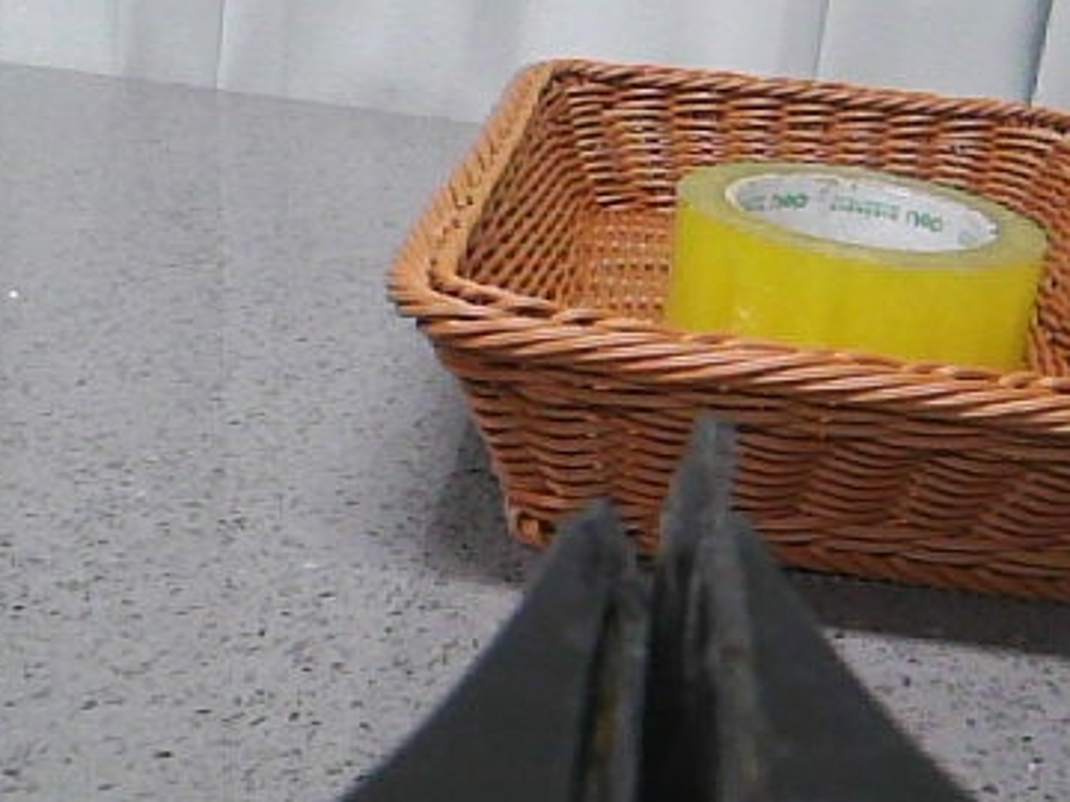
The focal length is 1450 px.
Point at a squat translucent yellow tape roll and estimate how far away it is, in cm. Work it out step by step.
Location: (830, 256)
Endpoints: (675, 237), (1038, 283)
Size in pixels = sqrt((1038 - 675)^2 + (283 - 237)^2) = 366 px
Physical size: about 10.4 cm
Distance from the camera = focal length * physical size / size in pixels = 1450 * 10.4 / 366 = 41.2 cm
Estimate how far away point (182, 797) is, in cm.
25.1
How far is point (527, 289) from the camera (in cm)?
44.1
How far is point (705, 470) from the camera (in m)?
0.124
